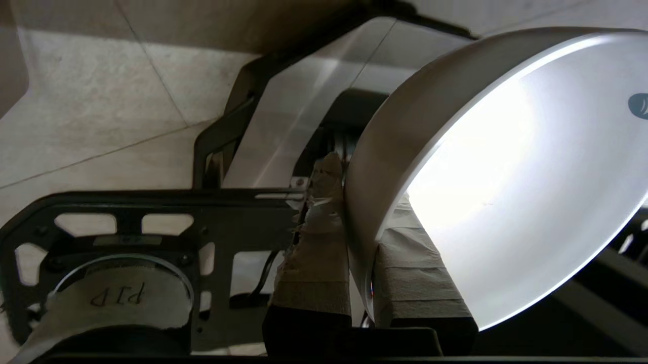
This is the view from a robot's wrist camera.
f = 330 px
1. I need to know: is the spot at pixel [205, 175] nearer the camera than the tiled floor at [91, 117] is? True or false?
true
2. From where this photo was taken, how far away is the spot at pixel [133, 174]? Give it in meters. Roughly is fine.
0.69 m.
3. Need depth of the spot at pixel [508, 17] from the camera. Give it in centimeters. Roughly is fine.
Looks like 69 cm.
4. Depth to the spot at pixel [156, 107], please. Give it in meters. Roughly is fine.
Depth: 0.62 m.
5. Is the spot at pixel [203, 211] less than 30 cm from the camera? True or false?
true
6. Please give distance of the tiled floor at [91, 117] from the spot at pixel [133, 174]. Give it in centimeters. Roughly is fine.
roughly 14 cm
